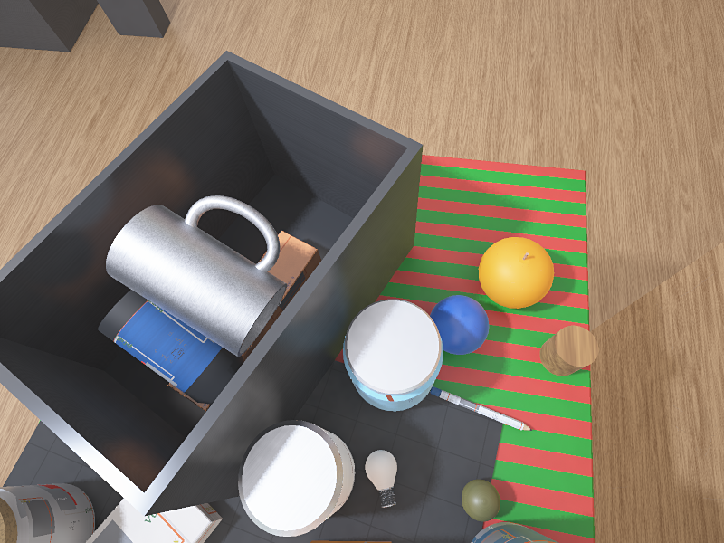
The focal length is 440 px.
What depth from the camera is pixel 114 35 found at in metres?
1.833

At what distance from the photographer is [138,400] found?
0.438 metres

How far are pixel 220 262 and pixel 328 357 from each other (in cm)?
14.7

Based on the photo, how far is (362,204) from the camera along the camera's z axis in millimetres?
465

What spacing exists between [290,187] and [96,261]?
0.227m

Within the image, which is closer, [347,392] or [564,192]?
[347,392]

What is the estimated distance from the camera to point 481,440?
40.9 cm

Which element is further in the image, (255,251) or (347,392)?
(255,251)

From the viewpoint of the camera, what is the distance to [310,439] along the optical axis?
1.033 feet

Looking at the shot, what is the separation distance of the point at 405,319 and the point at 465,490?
0.509 feet

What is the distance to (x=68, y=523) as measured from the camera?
0.366m

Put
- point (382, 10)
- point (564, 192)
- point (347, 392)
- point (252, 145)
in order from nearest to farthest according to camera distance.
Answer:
point (347, 392)
point (252, 145)
point (564, 192)
point (382, 10)

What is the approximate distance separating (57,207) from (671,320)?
5.739 ft

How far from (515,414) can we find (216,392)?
27.1cm

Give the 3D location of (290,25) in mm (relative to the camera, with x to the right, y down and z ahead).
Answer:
(-285, -987, 1786)

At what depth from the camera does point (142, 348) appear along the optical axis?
13.80 inches

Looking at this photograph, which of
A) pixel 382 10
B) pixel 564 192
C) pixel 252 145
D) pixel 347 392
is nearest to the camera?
pixel 347 392

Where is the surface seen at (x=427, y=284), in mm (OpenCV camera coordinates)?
(70, 14, 475)

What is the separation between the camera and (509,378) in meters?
0.431

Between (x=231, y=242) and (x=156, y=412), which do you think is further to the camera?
(x=231, y=242)

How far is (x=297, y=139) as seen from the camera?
43.1 centimetres

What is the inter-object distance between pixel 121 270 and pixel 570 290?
416mm

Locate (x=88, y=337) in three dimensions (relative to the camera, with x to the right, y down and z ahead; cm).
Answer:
(-25.4, 6.1, 41.3)
